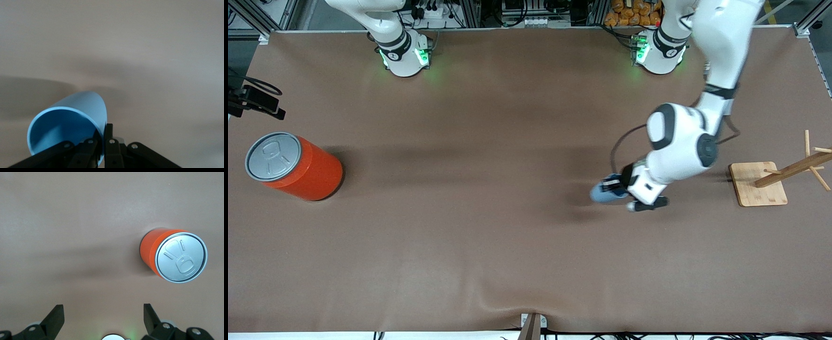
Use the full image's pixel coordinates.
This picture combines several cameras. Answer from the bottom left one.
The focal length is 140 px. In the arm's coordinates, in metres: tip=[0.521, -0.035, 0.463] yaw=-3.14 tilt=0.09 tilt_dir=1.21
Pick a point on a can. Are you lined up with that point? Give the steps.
Can: at (174, 256)
Where the gripper would land: (112, 249)
Error right in the picture ≈ 0.197 m
Error up in the picture ≈ 0.006 m (measured parallel to the ground, though from here the point appears below the landing spot)
Picture right, in the arm's axes = (cos(yaw), sin(yaw)) = (cos(-3.14), sin(-3.14)) = (-1.000, -0.002)
Picture up, in the arm's axes = (-sin(yaw), cos(yaw)) = (0.002, -1.000)
Move = error right × picture right + error up × picture up = 0.197 × (-1.000, -0.002) + 0.006 × (0.002, -1.000) = (-0.197, -0.006) m
Goal = tip + move = (0.521, -0.035) + (-0.197, -0.006) = (0.324, -0.041) m
Distance to move = √((-0.197)² + (-0.006)²) = 0.197 m
Lined up (within 0.02 m)? 0.197 ≥ 0.02, so no
